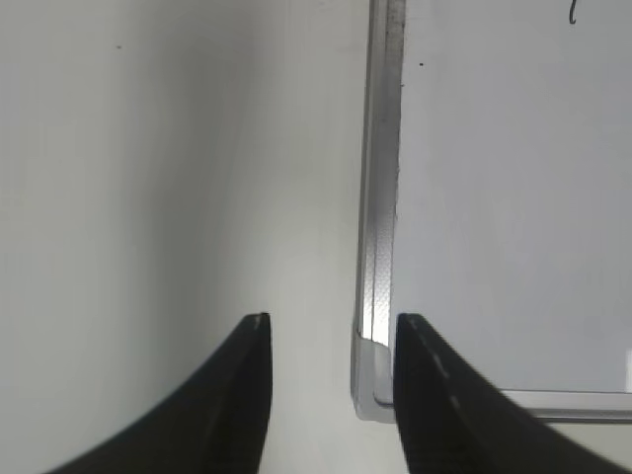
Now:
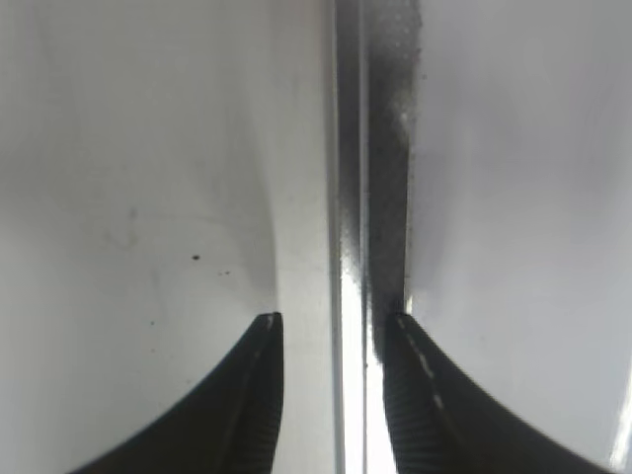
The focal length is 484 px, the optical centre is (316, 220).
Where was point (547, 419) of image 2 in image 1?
[465, 88]
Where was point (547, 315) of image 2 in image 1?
[460, 30]
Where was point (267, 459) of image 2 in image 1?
on the gripper
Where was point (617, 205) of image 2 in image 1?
out of view
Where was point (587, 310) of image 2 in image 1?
[476, 29]
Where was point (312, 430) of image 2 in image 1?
[353, 94]
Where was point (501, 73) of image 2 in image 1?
out of view
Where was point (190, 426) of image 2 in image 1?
on the gripper
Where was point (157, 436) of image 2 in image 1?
on the gripper
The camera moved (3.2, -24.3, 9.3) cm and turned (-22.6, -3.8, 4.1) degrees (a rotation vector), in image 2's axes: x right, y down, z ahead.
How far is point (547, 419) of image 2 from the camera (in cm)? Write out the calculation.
Same point in image 1: (465, 88)
Lens distortion: small
With the camera's turn undone = (465, 88) rotated by (22.6, 3.8, -4.1) degrees = (520, -180)
Parallax in y = -180 − 419 = -599 px
Pixels from centre = -180 − 220 = -400 px
Depth = (focal length × move down − pixels from centre × move ahead) / parallax = (484 × (-24.3) − (-400) × 9.3) / (-599) = (-11761.2 − (-3720)) / (-599) = -8041.2 / (-599) = 13.4 cm
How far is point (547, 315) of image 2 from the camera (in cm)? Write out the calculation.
Same point in image 1: (460, 30)
Lens distortion: small
With the camera's turn undone = (460, 30) rotated by (22.6, 3.8, -4.1) degrees = (519, -275)
Parallax in y = -275 − 315 = -590 px
Pixels from centre = -275 − 220 = -495 px
Depth = (focal length × move down − pixels from centre × move ahead) / parallax = (484 × (-24.3) − (-495) × 9.3) / (-590) = (-11761.2 − (-4603.5)) / (-590) = -7157.7 / (-590) = 12.1 cm
